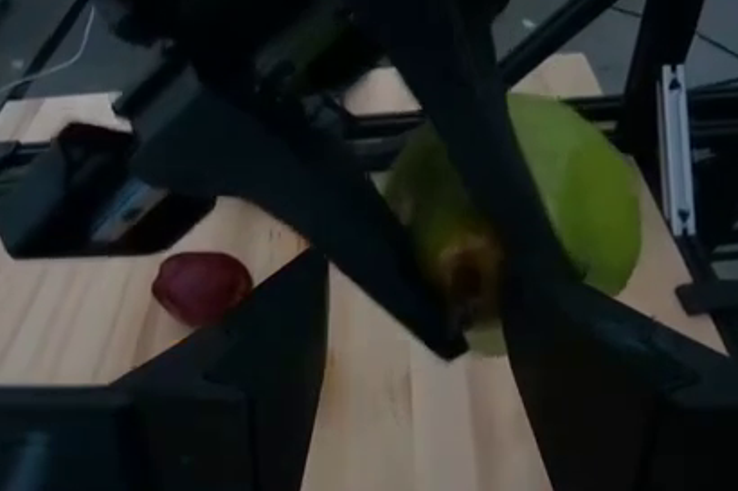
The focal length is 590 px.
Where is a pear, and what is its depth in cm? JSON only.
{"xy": [580, 171], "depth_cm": 13.2}
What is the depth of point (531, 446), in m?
0.409
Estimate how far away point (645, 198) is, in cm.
56.3
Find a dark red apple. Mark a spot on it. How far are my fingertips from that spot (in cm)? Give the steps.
Where the fingertips would meet: at (425, 281), depth ≈ 11.0 cm
Dark red apple: at (200, 285), depth ≈ 46.2 cm
Ahead = object depth − fingertip depth = 46.2 − 11.0 = 35.2 cm
Right of the fingertips ≈ -14.5 cm
Down from the fingertips ≈ 6.4 cm
Straight-line distance = √(ahead² + right² + down²) = √(35.2² + (-14.5)² + 6.4²) = 38.6 cm
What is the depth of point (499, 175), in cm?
11.3
